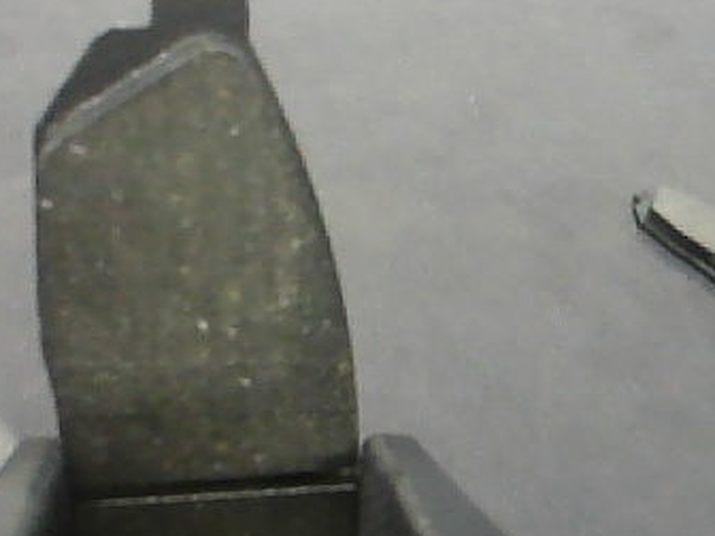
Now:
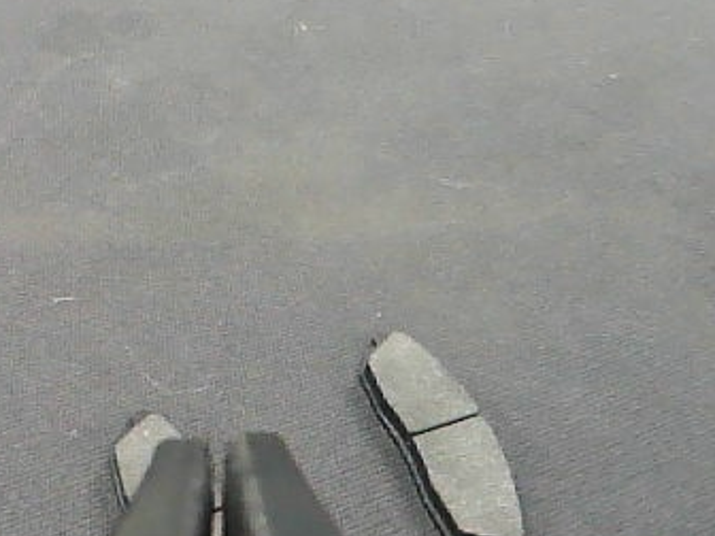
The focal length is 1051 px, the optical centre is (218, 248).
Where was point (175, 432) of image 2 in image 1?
[0, 427]
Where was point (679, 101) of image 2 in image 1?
[535, 122]
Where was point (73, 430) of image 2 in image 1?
out of view
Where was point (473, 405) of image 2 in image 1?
hidden
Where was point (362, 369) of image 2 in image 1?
hidden
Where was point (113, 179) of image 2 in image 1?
out of view
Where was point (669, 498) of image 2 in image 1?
[508, 487]
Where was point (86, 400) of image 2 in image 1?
out of view
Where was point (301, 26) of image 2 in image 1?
hidden
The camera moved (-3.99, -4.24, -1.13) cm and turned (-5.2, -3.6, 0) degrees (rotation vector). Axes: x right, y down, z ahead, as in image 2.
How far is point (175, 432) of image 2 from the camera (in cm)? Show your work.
In image 1: (0, 427)
Lens distortion: small
Without the rotation = (0, 427) rotated by (5.2, 3.6, 0) degrees = (70, 329)
Disparity in x = 70 - 175 = -105 px
Pixels from centre = 70 - 218 = -148 px
Depth = (focal length * move right - pixels from centre * move ahead) / disparity = (1051 * (-3.99) - (-148) * (-1.13)) / (-105) = (-4193.49 - 167.24) / (-105) = -4360.73 / (-105) = 41.5 cm
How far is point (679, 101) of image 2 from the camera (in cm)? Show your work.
In image 1: (535, 122)
Lens distortion: small
Without the rotation = (535, 122) rotated by (5.2, 3.6, 0) degrees = (614, 20)
Disparity in y = 20 - 101 = -81 px
Pixels from centre = 20 - 248 = -228 px
Depth = (focal length * move down - pixels from centre * move ahead) / disparity = (1051 * (-4.24) - (-228) * (-1.13)) / (-81) = (-4456.24 - 257.64) / (-81) = -4713.88 / (-81) = 58.2 cm
